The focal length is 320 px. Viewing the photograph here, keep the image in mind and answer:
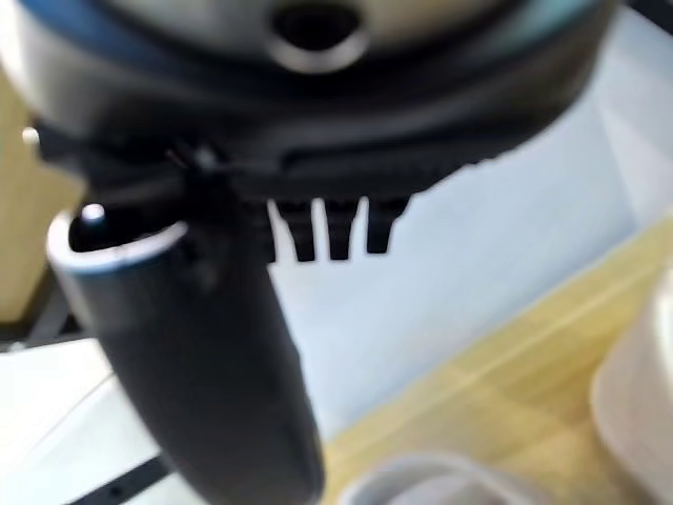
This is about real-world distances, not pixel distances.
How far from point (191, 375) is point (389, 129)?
53 millimetres

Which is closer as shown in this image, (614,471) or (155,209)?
(155,209)

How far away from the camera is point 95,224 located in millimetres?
52

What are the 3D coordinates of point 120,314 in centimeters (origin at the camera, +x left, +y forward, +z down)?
(3.3, 4.9, 0.8)

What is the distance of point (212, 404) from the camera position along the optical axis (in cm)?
6.0

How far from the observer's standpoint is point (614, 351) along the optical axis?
153 mm

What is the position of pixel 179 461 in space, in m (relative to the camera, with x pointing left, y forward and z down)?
(0.032, 0.065, 0.041)

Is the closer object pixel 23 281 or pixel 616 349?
pixel 616 349

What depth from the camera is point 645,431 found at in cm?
12.6

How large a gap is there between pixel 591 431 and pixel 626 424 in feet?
0.081

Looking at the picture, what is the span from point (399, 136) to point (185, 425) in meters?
0.065

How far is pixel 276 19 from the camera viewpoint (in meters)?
0.039

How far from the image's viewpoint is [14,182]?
0.745 feet

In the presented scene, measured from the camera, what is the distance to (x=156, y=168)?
1.96 inches

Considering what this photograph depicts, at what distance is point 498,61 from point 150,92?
47mm

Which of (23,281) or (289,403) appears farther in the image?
(23,281)

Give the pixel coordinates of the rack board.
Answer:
[505, 390]

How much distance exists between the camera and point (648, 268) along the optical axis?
15.8 cm
